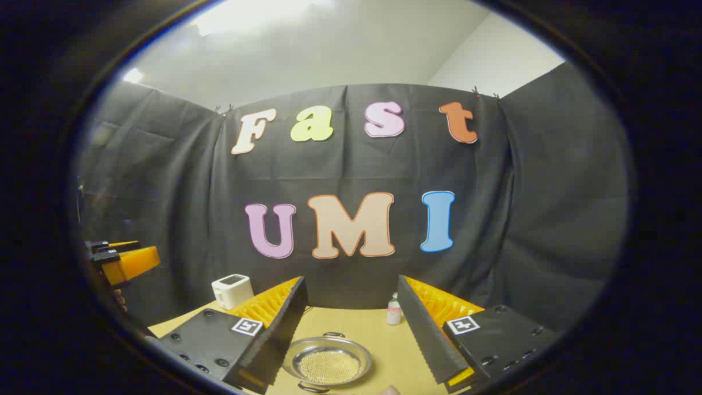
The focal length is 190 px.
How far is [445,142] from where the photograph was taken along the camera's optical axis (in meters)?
0.804

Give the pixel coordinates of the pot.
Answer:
(328,360)

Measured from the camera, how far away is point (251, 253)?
0.791 metres

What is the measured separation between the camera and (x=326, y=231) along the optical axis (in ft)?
2.635

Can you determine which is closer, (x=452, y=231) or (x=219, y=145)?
(x=452, y=231)

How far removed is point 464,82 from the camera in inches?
38.05

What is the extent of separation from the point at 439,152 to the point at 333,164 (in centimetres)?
51.5

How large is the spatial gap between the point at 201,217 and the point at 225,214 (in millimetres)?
156

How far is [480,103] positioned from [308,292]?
5.187ft

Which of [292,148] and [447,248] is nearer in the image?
[447,248]

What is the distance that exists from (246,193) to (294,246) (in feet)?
1.277

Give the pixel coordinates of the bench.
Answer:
(382, 337)

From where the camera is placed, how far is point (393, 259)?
0.773m

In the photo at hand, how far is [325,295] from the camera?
781 millimetres

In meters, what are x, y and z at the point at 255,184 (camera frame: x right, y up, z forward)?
(-0.477, 0.077, 0.833)

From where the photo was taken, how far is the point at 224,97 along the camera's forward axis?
1179 millimetres

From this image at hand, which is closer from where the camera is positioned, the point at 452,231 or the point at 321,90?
the point at 452,231

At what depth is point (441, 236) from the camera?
765 mm

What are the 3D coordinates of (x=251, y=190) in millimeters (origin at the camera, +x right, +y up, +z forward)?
(-500, 45, 830)
